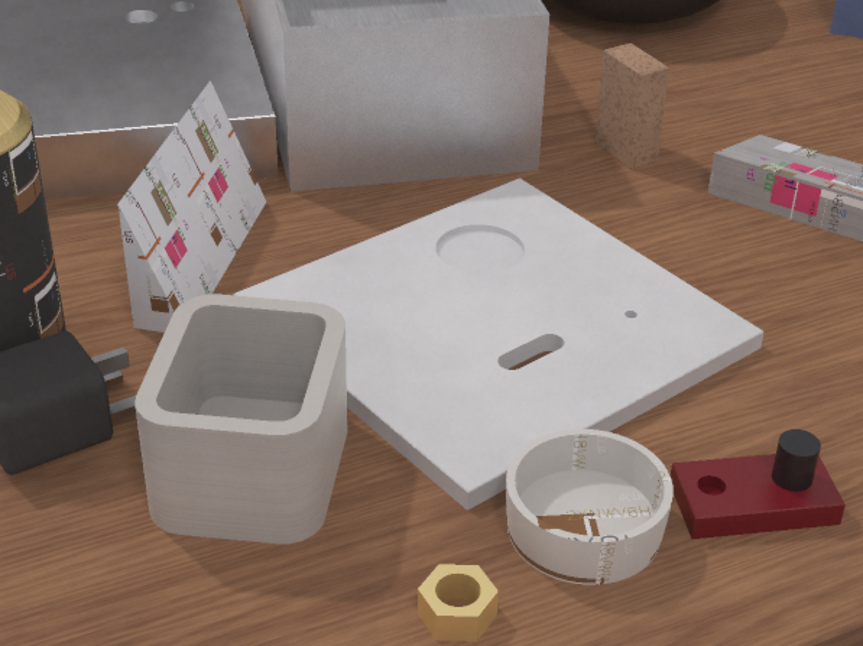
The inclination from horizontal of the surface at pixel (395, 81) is 90 degrees.
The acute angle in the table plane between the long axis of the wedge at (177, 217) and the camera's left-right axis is 78 degrees.
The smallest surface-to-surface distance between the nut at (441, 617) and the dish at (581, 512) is 2.4 cm.
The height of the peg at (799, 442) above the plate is 1.9 cm.
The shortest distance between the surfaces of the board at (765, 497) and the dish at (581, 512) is 0.9 cm.
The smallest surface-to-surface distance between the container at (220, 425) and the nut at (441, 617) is 5.7 cm.
